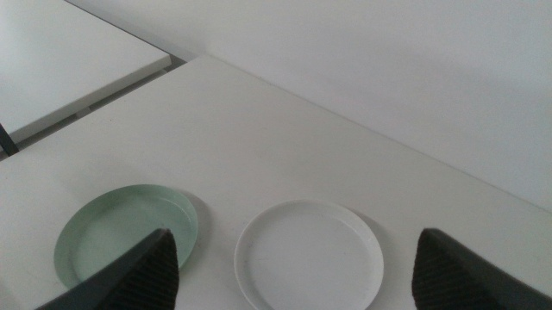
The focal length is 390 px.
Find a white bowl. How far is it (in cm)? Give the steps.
Location: (308, 257)
Opposite edges: (235, 255), (382, 255)
Size in the image = 382 − 235 = 147 px
Real size ≈ 19.3 cm
Depth = focal length × real size ÷ size in the image = 390 × 19.3 ÷ 147 = 51.2 cm
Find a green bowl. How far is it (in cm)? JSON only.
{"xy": [125, 232], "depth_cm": 55.6}
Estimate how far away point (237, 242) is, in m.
0.522
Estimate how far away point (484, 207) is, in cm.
57.6
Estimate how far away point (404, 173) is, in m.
0.625
